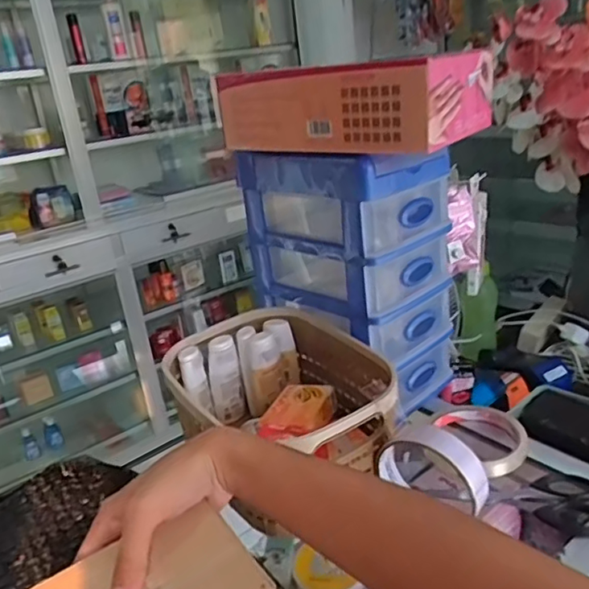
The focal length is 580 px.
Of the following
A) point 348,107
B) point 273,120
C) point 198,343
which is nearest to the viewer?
point 348,107

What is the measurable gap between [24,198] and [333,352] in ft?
5.281

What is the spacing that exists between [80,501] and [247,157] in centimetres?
35.6

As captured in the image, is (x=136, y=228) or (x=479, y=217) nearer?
(x=479, y=217)

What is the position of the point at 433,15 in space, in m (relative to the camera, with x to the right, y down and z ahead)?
(0.613, -1.231, 2.543)

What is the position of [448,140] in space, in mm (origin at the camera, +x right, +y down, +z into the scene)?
(122, -122, 458)

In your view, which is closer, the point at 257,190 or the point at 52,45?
the point at 257,190

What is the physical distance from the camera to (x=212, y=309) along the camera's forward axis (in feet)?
6.632

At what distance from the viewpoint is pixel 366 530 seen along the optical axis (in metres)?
0.309

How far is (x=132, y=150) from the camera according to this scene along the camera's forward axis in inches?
86.18

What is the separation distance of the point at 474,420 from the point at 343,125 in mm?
307

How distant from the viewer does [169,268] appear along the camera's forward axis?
6.174 feet

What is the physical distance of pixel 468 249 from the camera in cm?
68.7

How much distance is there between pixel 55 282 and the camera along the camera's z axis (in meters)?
1.639

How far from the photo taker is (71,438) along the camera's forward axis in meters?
1.877

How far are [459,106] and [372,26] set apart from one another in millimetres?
2266

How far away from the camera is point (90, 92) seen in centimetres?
191.5

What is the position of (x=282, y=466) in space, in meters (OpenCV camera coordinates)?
(-0.007, 0.102, 0.342)

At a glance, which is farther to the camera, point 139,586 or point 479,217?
point 479,217

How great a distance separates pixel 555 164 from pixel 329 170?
2.528ft

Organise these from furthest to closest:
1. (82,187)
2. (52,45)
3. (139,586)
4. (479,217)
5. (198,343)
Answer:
(82,187) > (52,45) > (479,217) > (198,343) > (139,586)

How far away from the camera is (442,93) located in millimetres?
434

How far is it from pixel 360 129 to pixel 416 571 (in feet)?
1.048
